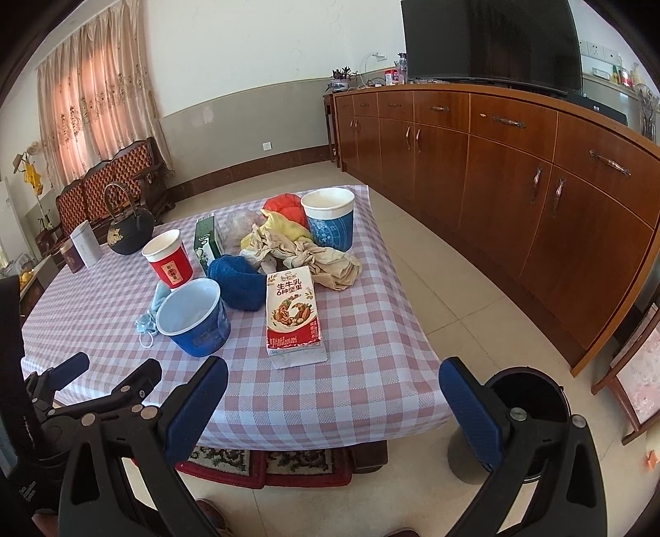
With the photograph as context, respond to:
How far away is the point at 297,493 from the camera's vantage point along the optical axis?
1.477ft

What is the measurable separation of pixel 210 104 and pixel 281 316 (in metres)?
2.683

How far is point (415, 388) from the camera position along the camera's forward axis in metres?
0.201

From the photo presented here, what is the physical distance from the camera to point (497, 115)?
0.580 metres

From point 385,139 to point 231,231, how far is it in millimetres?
1321

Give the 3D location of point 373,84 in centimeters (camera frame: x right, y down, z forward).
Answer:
(33.9, -166.6, 160.4)

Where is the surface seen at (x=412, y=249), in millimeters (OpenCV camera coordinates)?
(375, -163, 1142)

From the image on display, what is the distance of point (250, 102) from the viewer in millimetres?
1964

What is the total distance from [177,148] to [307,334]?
2800 millimetres

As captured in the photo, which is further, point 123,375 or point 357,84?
point 357,84

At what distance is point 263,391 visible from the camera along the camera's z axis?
21.2cm

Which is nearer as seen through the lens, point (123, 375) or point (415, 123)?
point (123, 375)

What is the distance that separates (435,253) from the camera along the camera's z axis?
1109 millimetres

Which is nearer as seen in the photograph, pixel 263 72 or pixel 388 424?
pixel 388 424

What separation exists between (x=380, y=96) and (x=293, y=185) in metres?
1.123

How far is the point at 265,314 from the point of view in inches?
11.38

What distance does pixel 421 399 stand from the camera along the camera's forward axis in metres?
0.193

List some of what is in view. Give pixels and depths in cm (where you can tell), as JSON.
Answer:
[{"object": "blue bowl", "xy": [194, 318]}, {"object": "bin", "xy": [528, 397], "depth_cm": 39.4}, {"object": "milk carton", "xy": [294, 316], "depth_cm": 23.6}]
